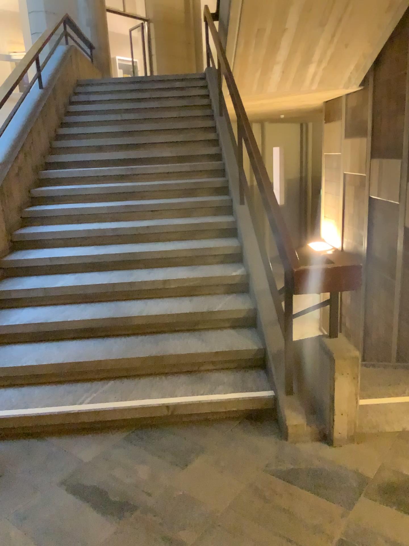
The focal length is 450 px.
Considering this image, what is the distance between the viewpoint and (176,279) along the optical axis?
347cm

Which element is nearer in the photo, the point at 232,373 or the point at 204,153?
the point at 232,373

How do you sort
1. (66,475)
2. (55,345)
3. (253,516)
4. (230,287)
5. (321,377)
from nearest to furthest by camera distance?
(253,516) < (66,475) < (321,377) < (55,345) < (230,287)

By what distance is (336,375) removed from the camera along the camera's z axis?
7.38 ft

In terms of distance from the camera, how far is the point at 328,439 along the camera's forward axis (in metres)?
2.34

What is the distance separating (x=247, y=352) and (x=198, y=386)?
40 cm

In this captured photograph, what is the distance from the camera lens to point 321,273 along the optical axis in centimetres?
210

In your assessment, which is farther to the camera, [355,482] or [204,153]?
[204,153]

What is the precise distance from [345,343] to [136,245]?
202 centimetres

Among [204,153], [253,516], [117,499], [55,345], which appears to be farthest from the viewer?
[204,153]

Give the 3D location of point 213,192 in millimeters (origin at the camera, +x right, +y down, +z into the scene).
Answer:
(94, -744, 4484)

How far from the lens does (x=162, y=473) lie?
7.12 ft

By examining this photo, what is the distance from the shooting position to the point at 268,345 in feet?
8.82

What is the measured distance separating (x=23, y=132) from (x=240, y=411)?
336 centimetres

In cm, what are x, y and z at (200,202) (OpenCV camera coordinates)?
(-3, -62, 433)

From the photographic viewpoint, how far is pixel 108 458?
7.53 ft

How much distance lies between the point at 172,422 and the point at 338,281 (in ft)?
4.02

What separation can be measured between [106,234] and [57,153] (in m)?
1.62

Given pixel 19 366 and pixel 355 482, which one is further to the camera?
pixel 19 366

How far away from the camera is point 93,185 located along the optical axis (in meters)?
4.43

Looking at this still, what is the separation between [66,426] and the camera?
254 cm

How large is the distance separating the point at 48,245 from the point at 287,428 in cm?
245

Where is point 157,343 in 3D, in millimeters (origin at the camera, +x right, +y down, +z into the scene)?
(-305, 506, 2998)
